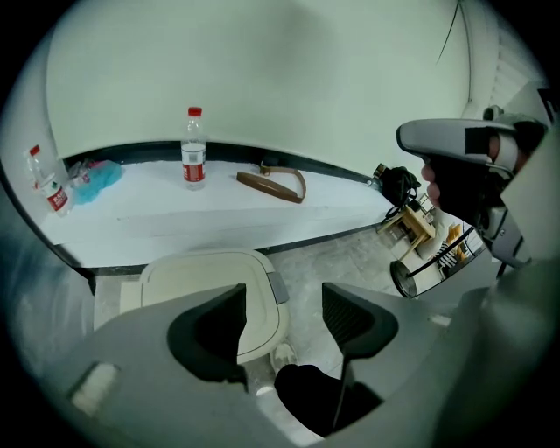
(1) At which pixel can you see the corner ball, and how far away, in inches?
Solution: I can't answer that: there isn't a corner ball in the photo.
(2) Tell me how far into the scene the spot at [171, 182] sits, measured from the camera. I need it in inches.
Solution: 13.6 in
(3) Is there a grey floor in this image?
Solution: yes
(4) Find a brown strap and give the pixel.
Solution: [273, 185]
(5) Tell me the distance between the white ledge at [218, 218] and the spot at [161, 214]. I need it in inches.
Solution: 6.1 in
